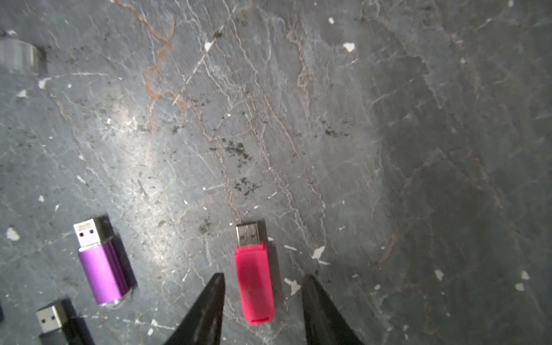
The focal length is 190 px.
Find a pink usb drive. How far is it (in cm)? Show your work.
Pixel: (250, 256)
Edges: (237, 276), (269, 271)
Apparent span = √((269 − 237)² + (276 − 271)²) = 32 px
True span ≈ 1.8 cm
Distance from the camera = focal length × true span / apparent span = 190 × 1.8 / 32 = 10.7 cm
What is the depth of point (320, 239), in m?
0.117
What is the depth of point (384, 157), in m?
0.113
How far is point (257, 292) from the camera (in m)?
0.108
